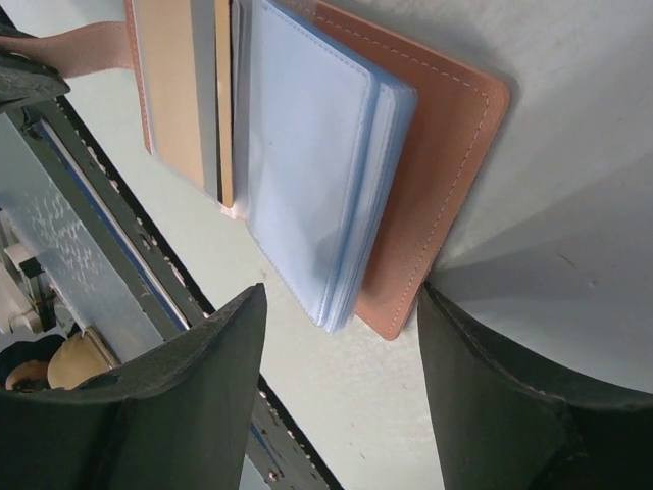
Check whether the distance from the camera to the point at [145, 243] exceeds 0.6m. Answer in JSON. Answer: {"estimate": false}
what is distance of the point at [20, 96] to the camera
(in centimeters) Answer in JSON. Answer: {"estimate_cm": 19.1}
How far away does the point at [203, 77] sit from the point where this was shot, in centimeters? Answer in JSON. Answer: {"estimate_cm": 15.7}
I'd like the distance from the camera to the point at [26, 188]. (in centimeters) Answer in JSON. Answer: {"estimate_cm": 51.4}
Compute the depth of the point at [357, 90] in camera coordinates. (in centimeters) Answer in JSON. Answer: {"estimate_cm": 11.1}
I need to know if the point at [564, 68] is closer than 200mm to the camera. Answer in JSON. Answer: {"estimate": true}
